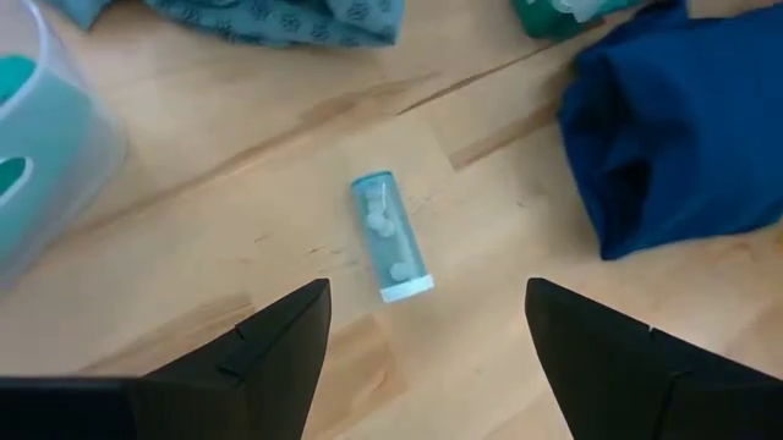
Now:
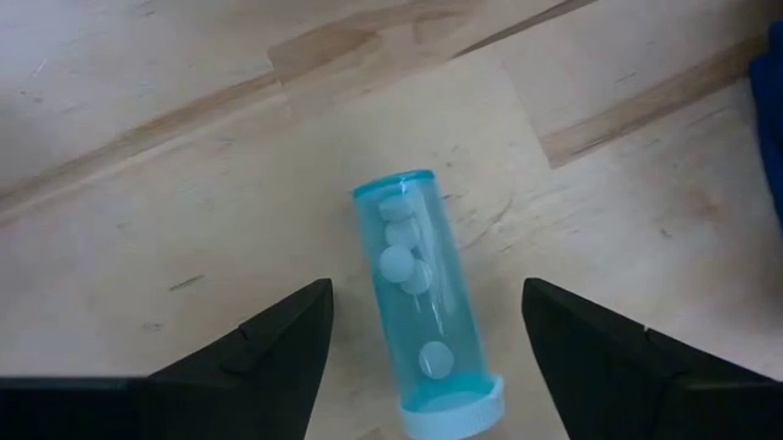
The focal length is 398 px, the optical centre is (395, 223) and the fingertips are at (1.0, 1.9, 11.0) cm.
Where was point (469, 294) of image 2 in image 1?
[415, 236]
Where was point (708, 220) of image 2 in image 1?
[545, 196]
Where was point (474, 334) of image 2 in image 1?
[419, 256]
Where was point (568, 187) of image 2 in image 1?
[465, 181]
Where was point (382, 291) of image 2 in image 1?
[368, 238]
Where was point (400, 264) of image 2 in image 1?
[377, 221]
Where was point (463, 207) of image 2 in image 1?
[407, 194]
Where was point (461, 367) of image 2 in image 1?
[412, 273]
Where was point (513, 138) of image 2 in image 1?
[433, 156]
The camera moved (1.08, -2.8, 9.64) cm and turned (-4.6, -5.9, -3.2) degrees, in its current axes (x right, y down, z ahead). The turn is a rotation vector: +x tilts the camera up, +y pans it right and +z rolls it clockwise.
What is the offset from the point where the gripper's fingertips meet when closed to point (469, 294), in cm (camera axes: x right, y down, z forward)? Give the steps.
Match in image 1: (415, 236)
Lens distortion: small
Without the rotation = (415, 236) rotated by (4.6, 5.9, 3.2) degrees = (457, 206)
Disparity in y = 206 − 294 = -88 px
Pixels from centre = 206 − 223 = -17 px
Depth = (focal length × move down − pixels from centre × move ahead) ÷ disparity = (398 × (-2.8) − (-17) × 9.64) ÷ (-88) = (-1114.4 − (-163.88)) ÷ (-88) = -950.52 ÷ (-88) = 10.8 cm
Right of the camera = (x − centre x) × depth ÷ focal length = (469 − 395) × 10.8 ÷ 398 = 2.0 cm
Down from the camera = (y − centre y) × depth ÷ focal length = (294 − 223) × 10.8 ÷ 398 = 1.9 cm
From the fingertips = (right, down, depth) − fingertips = (2.0, 1.9, 10.8) − (1.0, 1.9, 11.0) = (1.0, 0.0, -0.2) cm
Would the fingertips close on that exact spot? yes
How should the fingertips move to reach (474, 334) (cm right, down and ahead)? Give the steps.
Match in image 1: (419, 256)
Lens distortion: small
Without the rotation = (419, 256) rotated by (4.6, 5.9, 3.2) degrees = (459, 227)
Disparity in y = 227 − 334 = -107 px
Pixels from centre = 227 − 223 = 4 px
Depth = (focal length × move down − pixels from centre × move ahead) ÷ disparity = (398 × (-2.8) − 4 × 9.64) ÷ (-107) = (-1114.4 − 38.56) ÷ (-107) = -1152.96 ÷ (-107) = 10.8 cm
Right of the camera = (x − centre x) × depth ÷ focal length = (474 − 395) × 10.8 ÷ 398 = 2.1 cm
Down from the camera = (y − centre y) × depth ÷ focal length = (334 − 223) × 10.8 ÷ 398 = 3.0 cm
From the fingertips = (right, down, depth) − fingertips = (2.1, 3.0, 10.8) − (1.0, 1.9, 11.0) = (1.1, 1.1, -0.2) cm
Would the fingertips close on that exact spot? yes
